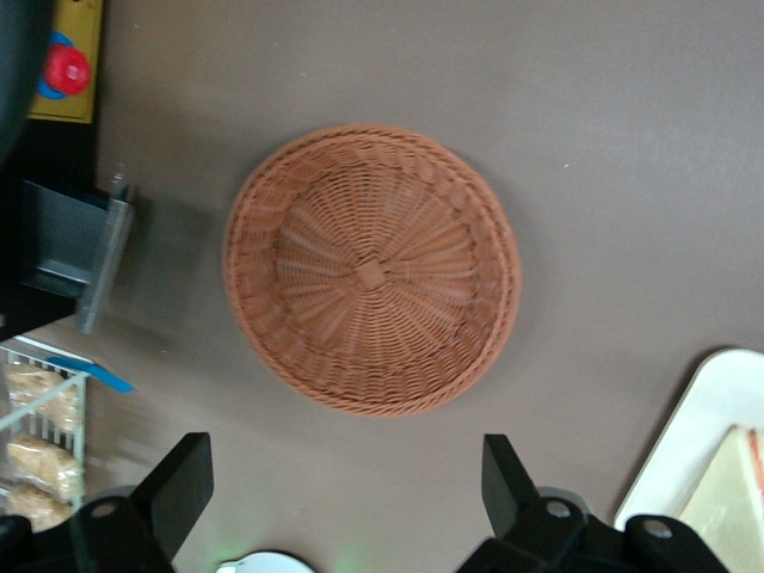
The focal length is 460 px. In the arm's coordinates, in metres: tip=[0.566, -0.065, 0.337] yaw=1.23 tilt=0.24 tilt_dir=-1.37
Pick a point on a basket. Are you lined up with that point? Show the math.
Basket: at (373, 263)
Spot straight below the gripper: (437, 254)
Gap right in the picture: about -0.065 m
Gap up in the picture: about -0.010 m
Picture right, in the arm's axes = (cos(yaw), sin(yaw)) = (cos(1.23), sin(1.23)) = (0.334, 0.942)
Picture up, in the arm's axes = (-sin(yaw), cos(yaw)) = (-0.942, 0.334)
Move = gap right * picture right + gap up * picture up = -0.065 * (0.334, 0.942) + (-0.010) * (-0.942, 0.334) = (-0.012, -0.065) m
Target = tip + move = (0.566, -0.065) + (-0.012, -0.065) = (0.554, -0.130) m
Length of the move = sqrt((-0.012)^2 + (-0.065)^2) = 0.066 m
Lined up (within 0.02 m)? 0.066 >= 0.02, so no
